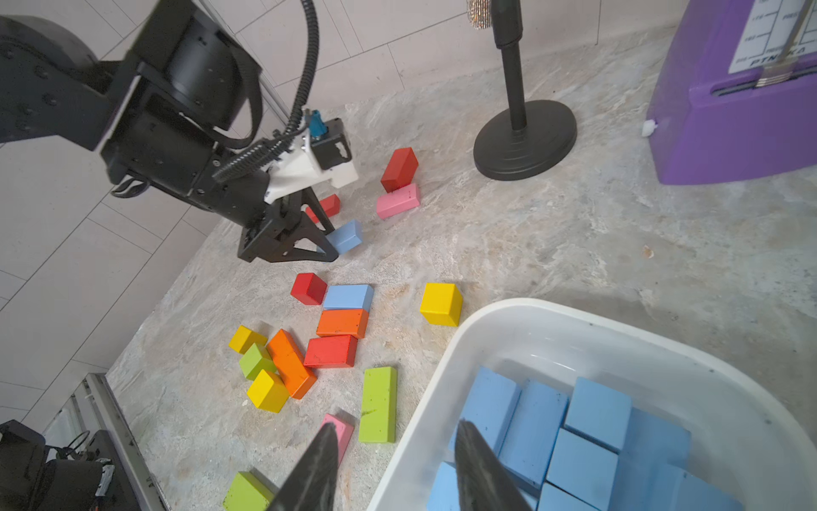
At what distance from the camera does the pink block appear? The pink block sits about 39.7 cm away.
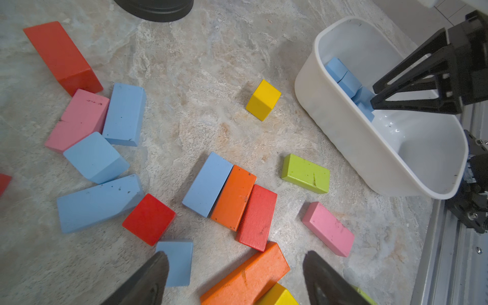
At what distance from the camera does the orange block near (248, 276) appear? The orange block near (248, 276) sits about 15.7 cm away.
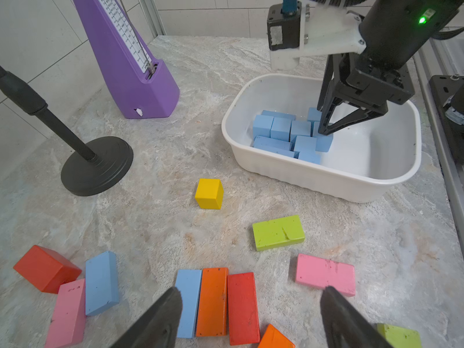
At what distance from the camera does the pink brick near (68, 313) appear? The pink brick near (68, 313) sits about 20.8 cm away.
